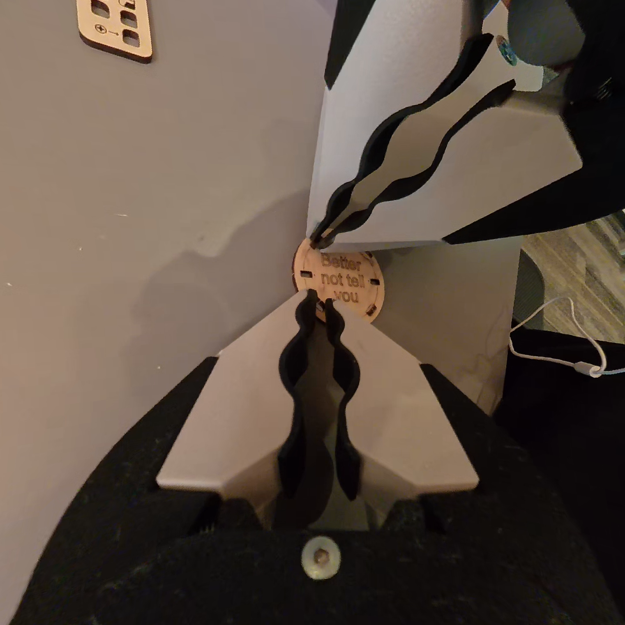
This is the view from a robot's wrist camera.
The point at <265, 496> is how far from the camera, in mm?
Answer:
68 millimeters
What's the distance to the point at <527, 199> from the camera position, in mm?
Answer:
88 millimeters
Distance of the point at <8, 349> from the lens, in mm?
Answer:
102 millimeters
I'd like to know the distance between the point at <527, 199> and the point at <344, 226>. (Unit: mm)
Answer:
66 millimeters
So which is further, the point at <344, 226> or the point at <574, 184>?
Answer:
The point at <344, 226>
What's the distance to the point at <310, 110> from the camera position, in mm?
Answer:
192 millimeters
